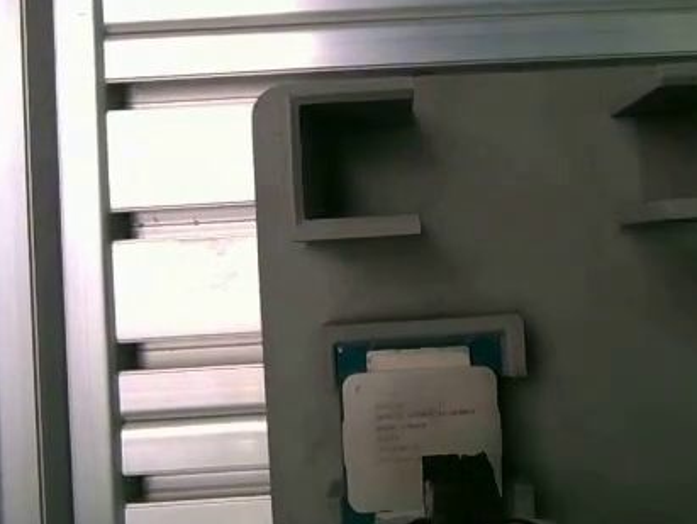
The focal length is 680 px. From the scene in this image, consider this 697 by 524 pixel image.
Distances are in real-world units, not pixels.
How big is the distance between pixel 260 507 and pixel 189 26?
0.149 meters

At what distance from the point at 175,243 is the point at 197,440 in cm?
6.0

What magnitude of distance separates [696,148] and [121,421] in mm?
194

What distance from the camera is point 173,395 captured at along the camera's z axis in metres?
0.213

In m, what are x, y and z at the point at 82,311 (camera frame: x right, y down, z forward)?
(-0.080, 0.015, 0.214)

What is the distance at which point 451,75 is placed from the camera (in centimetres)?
20.6

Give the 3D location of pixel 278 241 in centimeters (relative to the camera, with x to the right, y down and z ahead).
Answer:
(-2.0, -0.6, 20.3)

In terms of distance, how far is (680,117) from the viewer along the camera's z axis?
0.191 meters

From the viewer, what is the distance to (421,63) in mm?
205

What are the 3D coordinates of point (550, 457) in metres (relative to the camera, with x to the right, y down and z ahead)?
(0.060, 0.058, 0.198)

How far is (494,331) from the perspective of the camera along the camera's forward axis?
0.613 feet

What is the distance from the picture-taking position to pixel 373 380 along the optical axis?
18.6 centimetres

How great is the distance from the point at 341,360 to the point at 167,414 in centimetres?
6.1

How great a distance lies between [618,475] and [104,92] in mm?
195

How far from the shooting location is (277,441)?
8.02 inches

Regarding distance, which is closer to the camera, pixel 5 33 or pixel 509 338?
pixel 509 338

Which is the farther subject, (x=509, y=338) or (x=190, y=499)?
(x=190, y=499)

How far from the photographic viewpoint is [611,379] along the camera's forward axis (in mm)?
197

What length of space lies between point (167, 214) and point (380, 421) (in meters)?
0.091

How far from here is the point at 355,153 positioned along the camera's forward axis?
201 mm

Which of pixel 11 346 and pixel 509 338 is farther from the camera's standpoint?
pixel 11 346
